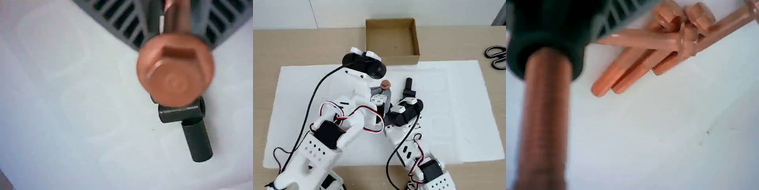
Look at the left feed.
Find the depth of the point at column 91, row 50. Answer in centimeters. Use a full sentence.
The depth of the point at column 91, row 50 is 31.7 centimeters.
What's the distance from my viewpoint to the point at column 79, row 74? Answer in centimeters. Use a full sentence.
Looking through the camera, the point at column 79, row 74 is about 31.5 centimeters away.
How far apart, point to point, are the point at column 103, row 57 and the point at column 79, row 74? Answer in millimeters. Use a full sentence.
The distance separating the point at column 103, row 57 and the point at column 79, row 74 is roughly 52 millimeters.
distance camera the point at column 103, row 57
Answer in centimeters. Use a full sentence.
From the lens, the point at column 103, row 57 is about 32.0 centimeters away.
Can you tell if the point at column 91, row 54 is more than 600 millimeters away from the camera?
No
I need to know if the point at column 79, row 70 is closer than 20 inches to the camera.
Yes
